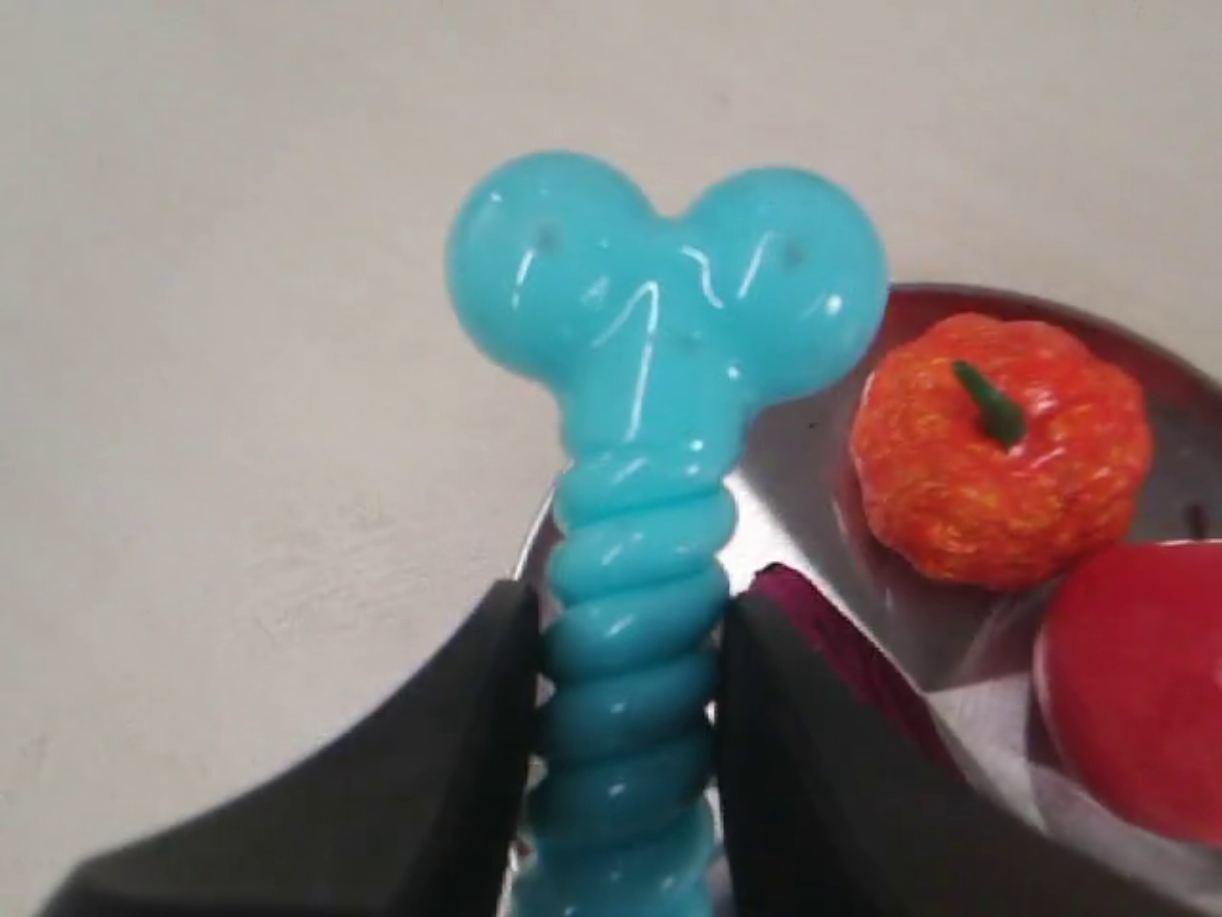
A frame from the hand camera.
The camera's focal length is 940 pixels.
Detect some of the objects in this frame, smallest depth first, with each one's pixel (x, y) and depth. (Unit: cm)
- red toy fruit: [1129, 652], 22.7 cm
- red toy fruit: [991, 453], 25.8 cm
- metal bowl: [795, 486], 30.9 cm

